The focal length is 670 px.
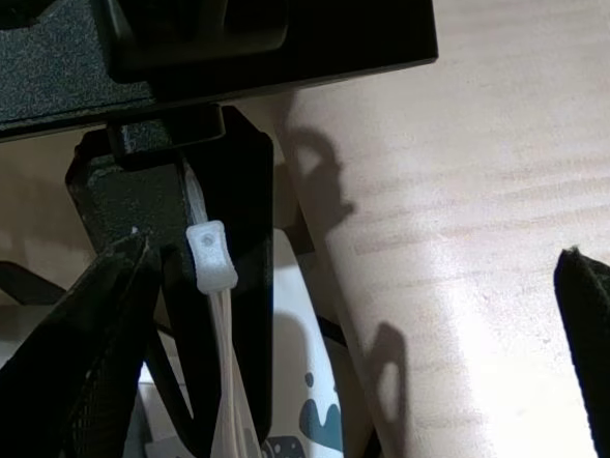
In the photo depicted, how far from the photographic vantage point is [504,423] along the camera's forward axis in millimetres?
241

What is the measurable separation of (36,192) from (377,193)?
1001 millimetres

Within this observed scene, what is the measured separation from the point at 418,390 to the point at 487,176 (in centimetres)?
8.9

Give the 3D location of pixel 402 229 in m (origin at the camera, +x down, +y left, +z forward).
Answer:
(0.000, -0.039, 0.267)

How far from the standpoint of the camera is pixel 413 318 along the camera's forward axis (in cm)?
25.6

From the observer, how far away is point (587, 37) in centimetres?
28.3

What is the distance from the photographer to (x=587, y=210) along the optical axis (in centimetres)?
26.3

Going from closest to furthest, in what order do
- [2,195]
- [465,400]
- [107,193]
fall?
[107,193] → [465,400] → [2,195]

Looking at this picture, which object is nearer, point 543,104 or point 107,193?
point 107,193

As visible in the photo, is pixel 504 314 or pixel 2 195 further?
pixel 2 195

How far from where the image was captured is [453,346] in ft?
0.824

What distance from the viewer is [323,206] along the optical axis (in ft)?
0.904

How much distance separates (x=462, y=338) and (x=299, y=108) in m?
0.115

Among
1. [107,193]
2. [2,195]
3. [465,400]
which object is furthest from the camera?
[2,195]

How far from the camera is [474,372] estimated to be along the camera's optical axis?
0.247 m

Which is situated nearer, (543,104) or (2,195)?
(543,104)

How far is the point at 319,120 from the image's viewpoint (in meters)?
0.280

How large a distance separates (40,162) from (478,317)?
106.0 cm

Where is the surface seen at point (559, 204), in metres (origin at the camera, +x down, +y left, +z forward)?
(-0.009, -0.101, 0.264)

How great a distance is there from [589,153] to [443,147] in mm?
58

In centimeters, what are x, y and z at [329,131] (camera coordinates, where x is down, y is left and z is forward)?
(-4.0, -1.1, 27.9)

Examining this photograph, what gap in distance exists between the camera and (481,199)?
0.875ft

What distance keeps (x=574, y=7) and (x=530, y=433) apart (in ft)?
0.579
